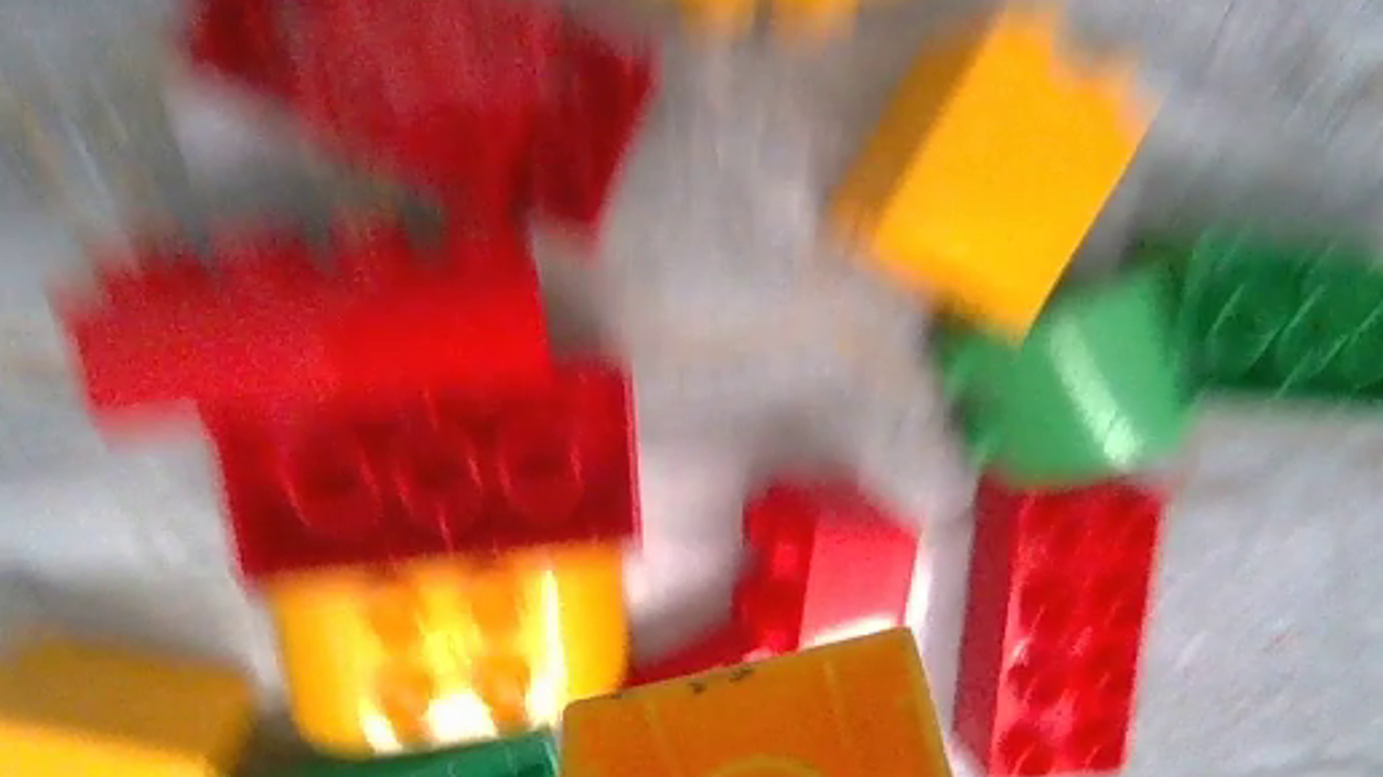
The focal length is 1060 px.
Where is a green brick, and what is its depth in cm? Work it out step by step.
Pixel: (1086, 403)
Endpoints: (955, 415), (1181, 359)
Size in the image = √((1181 - 955)² + (415 - 359)²) = 233 px
Physical size ≈ 4.2 cm
Distance = focal length · physical size / size in the image = 1060 · 4.2 / 233 = 19.1 cm
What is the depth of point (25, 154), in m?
0.160
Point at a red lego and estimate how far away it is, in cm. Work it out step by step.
Pixel: (1057, 598)
Endpoints: (966, 621), (1139, 641)
Size in the image = √((1139 - 966)² + (641 - 621)²) = 174 px
Physical size ≈ 3.5 cm
Distance = focal length · physical size / size in the image = 1060 · 3.5 / 174 = 21.3 cm
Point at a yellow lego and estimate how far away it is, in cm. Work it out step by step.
Pixel: (993, 164)
Endpoints: (916, 286), (1060, 50)
Size in the image = √((1060 - 916)² + (286 - 50)²) = 276 px
Physical size ≈ 4.2 cm
Distance = focal length · physical size / size in the image = 1060 · 4.2 / 276 = 16.1 cm
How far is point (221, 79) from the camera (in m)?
0.147
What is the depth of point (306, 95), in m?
0.150
